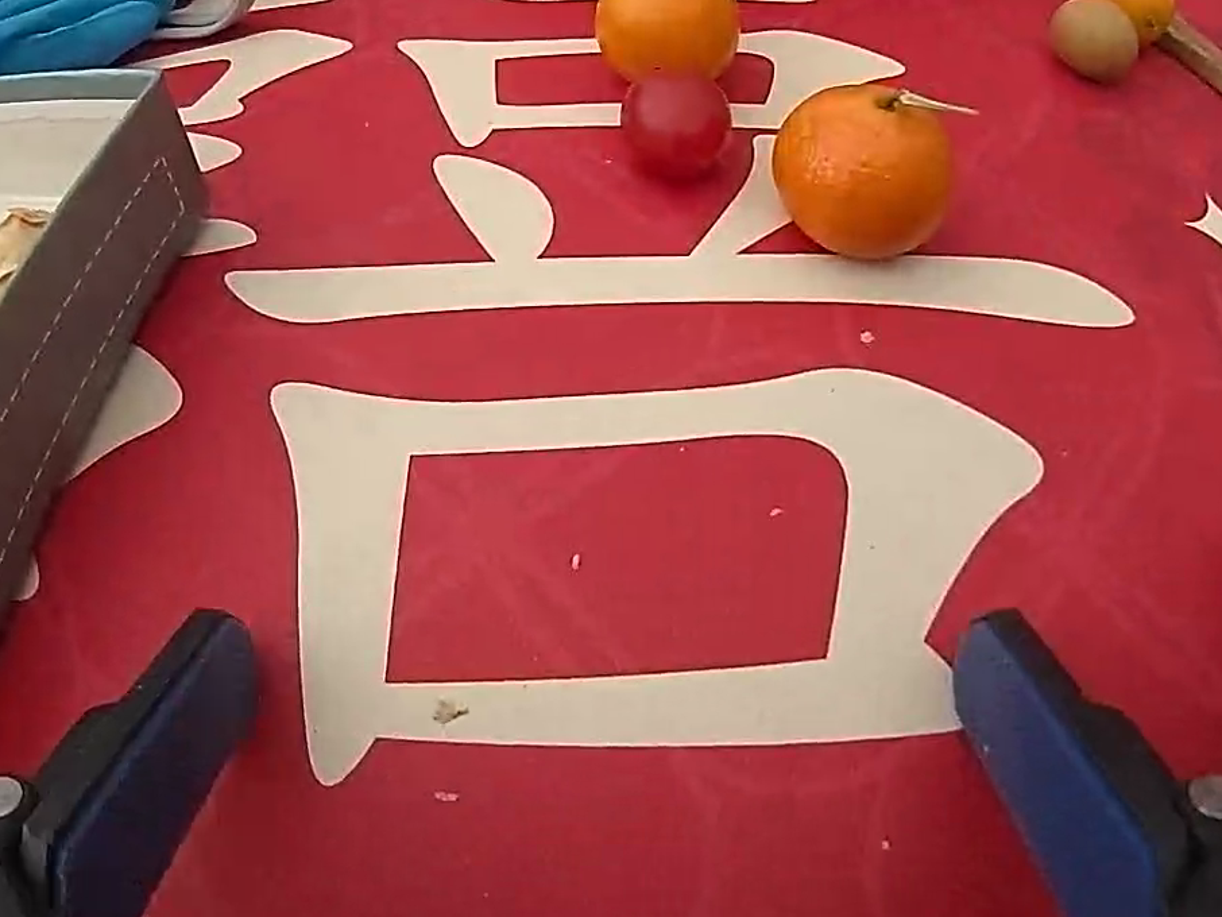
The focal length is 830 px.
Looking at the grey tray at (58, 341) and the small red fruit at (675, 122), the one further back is the small red fruit.
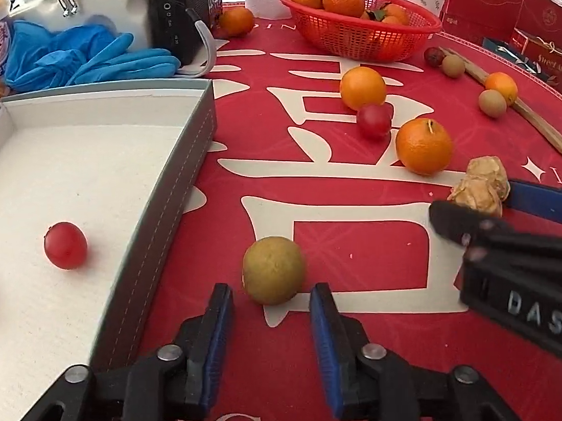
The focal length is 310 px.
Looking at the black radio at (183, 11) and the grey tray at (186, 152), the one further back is the black radio.
